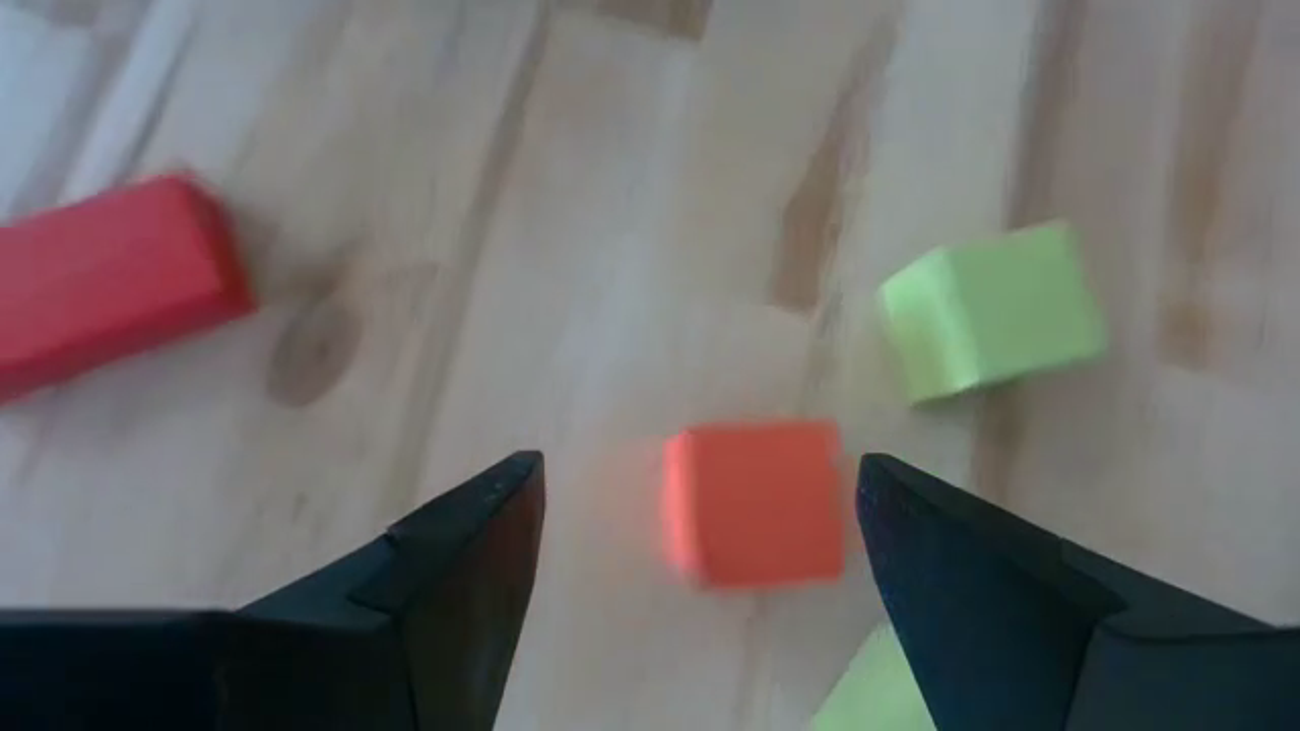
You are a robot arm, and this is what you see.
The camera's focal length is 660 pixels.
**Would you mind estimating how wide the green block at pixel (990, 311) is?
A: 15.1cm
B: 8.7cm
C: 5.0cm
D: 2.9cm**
D

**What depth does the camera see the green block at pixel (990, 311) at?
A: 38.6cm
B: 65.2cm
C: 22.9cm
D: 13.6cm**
D

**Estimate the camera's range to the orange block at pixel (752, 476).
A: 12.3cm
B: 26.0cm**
A

